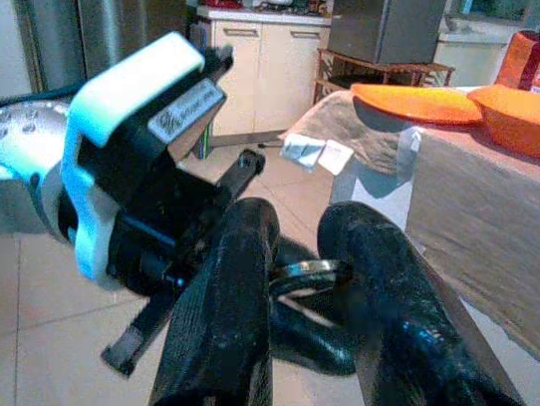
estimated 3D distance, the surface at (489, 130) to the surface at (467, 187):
0.086m
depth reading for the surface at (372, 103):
0.641m
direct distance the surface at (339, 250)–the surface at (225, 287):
0.032m
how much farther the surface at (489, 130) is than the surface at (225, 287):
0.477m
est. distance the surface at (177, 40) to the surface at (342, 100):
0.637m
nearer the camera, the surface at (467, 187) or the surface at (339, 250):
the surface at (339, 250)
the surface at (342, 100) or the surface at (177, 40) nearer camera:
the surface at (177, 40)
